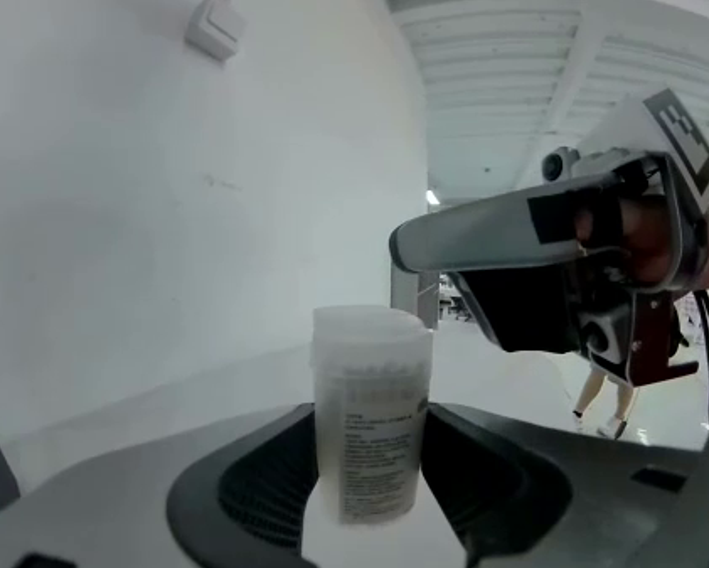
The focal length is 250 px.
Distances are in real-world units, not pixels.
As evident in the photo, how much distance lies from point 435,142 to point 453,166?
89.5 centimetres

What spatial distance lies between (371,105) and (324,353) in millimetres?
1112

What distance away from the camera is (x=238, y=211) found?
1.392 feet

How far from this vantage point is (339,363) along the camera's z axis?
0.077 m

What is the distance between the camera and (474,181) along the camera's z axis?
4416 mm

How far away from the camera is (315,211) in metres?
0.639

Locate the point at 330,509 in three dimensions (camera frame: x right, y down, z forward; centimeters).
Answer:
(-1.1, 9.3, 8.4)

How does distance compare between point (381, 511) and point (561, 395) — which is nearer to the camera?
point (381, 511)

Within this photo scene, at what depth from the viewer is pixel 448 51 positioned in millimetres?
1495

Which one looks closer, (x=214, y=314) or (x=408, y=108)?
(x=214, y=314)

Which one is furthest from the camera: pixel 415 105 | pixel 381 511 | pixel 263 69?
pixel 415 105

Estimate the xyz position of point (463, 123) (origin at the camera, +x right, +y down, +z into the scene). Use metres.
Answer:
(1.275, -1.905, 2.554)

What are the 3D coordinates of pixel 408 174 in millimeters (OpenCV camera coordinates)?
(324, -671, 1456)

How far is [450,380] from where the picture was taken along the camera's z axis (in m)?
0.392

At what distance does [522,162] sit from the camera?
330.7 centimetres

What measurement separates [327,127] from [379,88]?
22.65 inches

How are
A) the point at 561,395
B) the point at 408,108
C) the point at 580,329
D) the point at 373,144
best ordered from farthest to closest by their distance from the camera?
the point at 408,108
the point at 373,144
the point at 561,395
the point at 580,329

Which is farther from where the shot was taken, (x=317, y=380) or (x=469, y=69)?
(x=469, y=69)

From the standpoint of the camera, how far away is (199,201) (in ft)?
1.159

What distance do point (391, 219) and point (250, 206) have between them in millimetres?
856

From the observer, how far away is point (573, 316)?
11.8cm

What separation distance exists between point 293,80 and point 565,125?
3248mm

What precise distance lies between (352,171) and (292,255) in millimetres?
416
